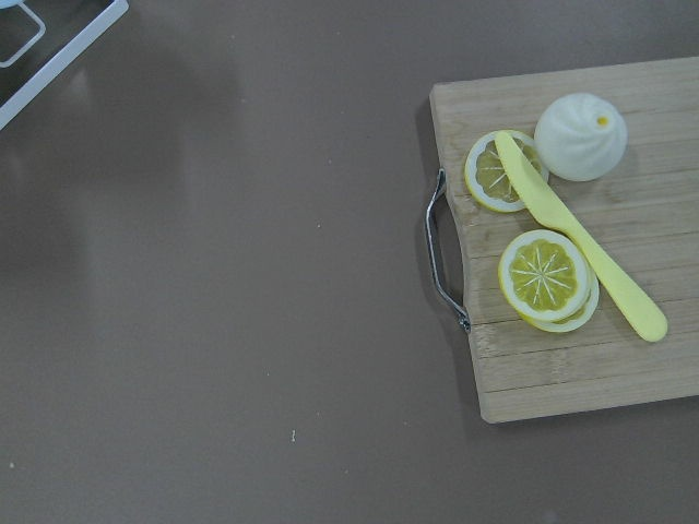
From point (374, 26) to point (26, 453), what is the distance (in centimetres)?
38.7

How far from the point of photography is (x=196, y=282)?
353mm

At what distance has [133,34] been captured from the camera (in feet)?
1.25

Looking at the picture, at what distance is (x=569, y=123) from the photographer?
1.067ft

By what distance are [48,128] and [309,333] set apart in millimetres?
242

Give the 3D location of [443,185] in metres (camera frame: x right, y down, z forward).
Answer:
(0.066, -0.057, 0.359)

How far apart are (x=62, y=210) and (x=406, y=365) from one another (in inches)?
10.43

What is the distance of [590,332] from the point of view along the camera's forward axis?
34.0cm

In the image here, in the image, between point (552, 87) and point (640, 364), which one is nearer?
point (640, 364)

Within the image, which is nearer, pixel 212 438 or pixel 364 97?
pixel 212 438

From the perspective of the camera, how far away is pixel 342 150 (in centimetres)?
36.9

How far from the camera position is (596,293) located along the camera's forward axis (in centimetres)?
33.6

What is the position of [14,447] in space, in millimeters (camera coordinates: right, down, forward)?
(-222, 121, 334)

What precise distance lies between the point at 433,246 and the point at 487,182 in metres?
0.06

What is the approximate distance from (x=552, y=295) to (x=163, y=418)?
0.879ft

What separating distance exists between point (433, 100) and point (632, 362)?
22.6 cm

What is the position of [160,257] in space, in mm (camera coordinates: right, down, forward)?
(-133, -6, 355)

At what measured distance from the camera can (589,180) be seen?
13.52 inches

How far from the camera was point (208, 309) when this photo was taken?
0.35 m

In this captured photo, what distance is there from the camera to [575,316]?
1.089 ft

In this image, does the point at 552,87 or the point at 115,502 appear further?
the point at 552,87
